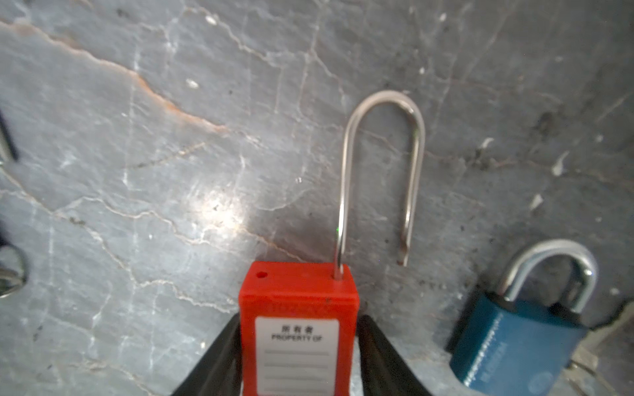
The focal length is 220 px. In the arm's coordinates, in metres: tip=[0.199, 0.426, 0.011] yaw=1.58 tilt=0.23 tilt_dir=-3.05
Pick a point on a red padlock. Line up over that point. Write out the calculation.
Red padlock: at (298, 300)
Spot straight below the gripper: (300, 324)
Error right in the picture ≈ 0.000 m
Error up in the picture ≈ 0.024 m
Picture right, in the arm's axes = (cos(yaw), sin(yaw)) = (cos(1.58), sin(1.58)) = (-0.009, 1.000)
Picture up, in the arm's axes = (-sin(yaw), cos(yaw)) = (-1.000, -0.009)
Move = error right × picture right + error up × picture up = 0.000 × (-0.009, 1.000) + 0.024 × (-1.000, -0.009) = (-0.024, 0.000) m
Target = tip + move = (0.199, 0.426) + (-0.024, 0.000) = (0.175, 0.426) m
Length of the move = √((-0.024)² + 0.000²) = 0.024 m
Lined up before moving (within 0.02 m)? 0.024 ≥ 0.02, so no
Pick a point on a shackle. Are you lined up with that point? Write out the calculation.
Shackle: at (384, 96)
Spot straight below the gripper: (300, 324)
Error right in the picture ≈ 0.029 m
Error up in the picture ≈ 0.084 m
Picture right, in the arm's axes = (cos(yaw), sin(yaw)) = (cos(1.58), sin(1.58)) = (-0.009, 1.000)
Picture up, in the arm's axes = (-sin(yaw), cos(yaw)) = (-1.000, -0.009)
Move = error right × picture right + error up × picture up = 0.029 × (-0.009, 1.000) + 0.084 × (-1.000, -0.009) = (-0.084, 0.028) m
Target = tip + move = (0.199, 0.426) + (-0.084, 0.028) = (0.115, 0.454) m
Length of the move = √((-0.084)² + 0.028²) = 0.089 m
Lined up (within 0.02 m)? 0.089 ≥ 0.02, so no
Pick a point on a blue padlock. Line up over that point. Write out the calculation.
Blue padlock: at (518, 341)
Spot straight below the gripper: (300, 324)
Error right in the picture ≈ 0.079 m
Error up in the picture ≈ 0.004 m
Picture right, in the arm's axes = (cos(yaw), sin(yaw)) = (cos(1.58), sin(1.58)) = (-0.009, 1.000)
Picture up, in the arm's axes = (-sin(yaw), cos(yaw)) = (-1.000, -0.009)
Move = error right × picture right + error up × picture up = 0.079 × (-0.009, 1.000) + 0.004 × (-1.000, -0.009) = (-0.005, 0.079) m
Target = tip + move = (0.199, 0.426) + (-0.005, 0.079) = (0.194, 0.505) m
Length of the move = √((-0.005)² + 0.079²) = 0.079 m
Lined up before moving (within 0.02 m)? 0.079 ≥ 0.02, so no
